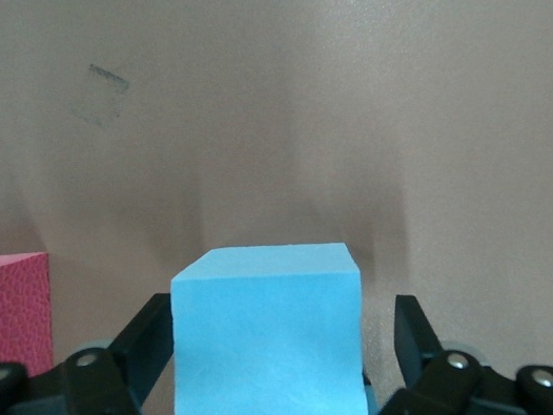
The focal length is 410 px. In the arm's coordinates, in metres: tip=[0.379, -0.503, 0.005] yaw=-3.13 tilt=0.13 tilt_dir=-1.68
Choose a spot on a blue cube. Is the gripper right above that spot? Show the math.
Blue cube: at (267, 327)
Going straight down, the gripper lands at: (284, 321)
Error right in the image ≈ -0.002 m
Error up in the image ≈ 0.014 m
Image right, in the arm's axes = (cos(yaw), sin(yaw)) = (cos(-3.13), sin(-3.13)) = (-1.000, -0.012)
Image up, in the arm's axes = (-sin(yaw), cos(yaw)) = (0.012, -1.000)
Move = error right * image right + error up * image up = -0.002 * (-1.000, -0.012) + 0.014 * (0.012, -1.000) = (0.002, -0.014) m
Target = tip + move = (0.379, -0.503) + (0.002, -0.014) = (0.381, -0.517) m
Length of the move = sqrt(0.002^2 + (-0.014)^2) = 0.014 m
Lined up (within 0.02 m)? 0.014 < 0.02, so yes
